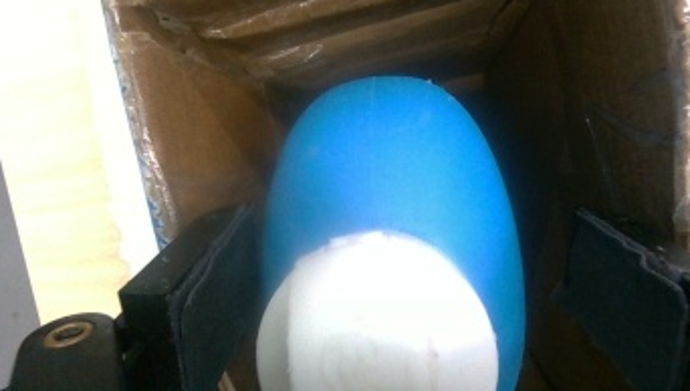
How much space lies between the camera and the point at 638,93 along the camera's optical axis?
8.5 centimetres

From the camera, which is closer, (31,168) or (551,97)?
(551,97)

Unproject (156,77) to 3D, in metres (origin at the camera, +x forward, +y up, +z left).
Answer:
(0.095, 0.025, 0.040)

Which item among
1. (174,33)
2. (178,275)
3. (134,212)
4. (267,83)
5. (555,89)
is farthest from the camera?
(134,212)

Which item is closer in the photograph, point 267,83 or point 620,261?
point 620,261

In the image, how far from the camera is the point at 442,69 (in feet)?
0.63

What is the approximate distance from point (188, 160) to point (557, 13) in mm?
103

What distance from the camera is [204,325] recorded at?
7.2 centimetres

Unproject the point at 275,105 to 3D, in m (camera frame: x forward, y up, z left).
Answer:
(0.161, 0.033, 0.025)

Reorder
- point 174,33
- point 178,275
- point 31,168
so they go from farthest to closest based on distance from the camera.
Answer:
point 31,168
point 174,33
point 178,275

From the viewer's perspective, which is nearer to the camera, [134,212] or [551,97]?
[551,97]

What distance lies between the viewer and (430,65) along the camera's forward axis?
0.18 meters

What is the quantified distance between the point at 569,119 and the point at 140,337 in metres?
0.12

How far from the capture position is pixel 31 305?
105.6 cm

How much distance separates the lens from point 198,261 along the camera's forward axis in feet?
0.24

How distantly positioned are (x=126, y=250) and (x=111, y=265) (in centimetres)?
2.1

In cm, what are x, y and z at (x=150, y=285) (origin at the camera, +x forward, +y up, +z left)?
(6.6, -1.3, 2.9)

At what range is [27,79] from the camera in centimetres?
29.9

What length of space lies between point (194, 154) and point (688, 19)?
10.1 centimetres

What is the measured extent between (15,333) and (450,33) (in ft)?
4.22

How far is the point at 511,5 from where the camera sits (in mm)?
133

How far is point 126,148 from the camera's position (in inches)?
10.94

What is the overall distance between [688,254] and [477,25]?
106 mm
